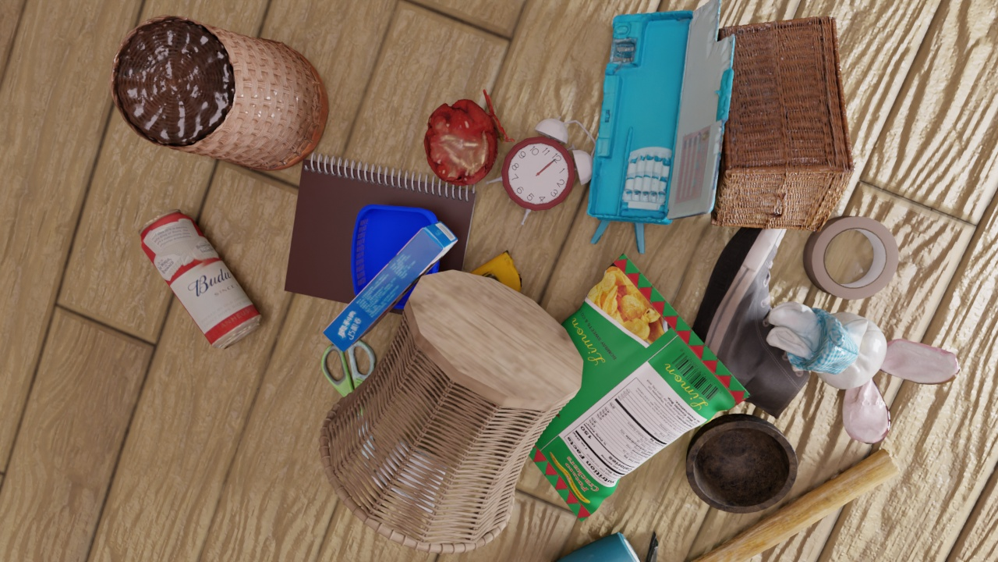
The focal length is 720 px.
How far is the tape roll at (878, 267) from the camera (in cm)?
81.1
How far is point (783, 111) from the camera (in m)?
0.67
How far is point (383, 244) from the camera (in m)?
0.79
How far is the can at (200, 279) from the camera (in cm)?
85.7
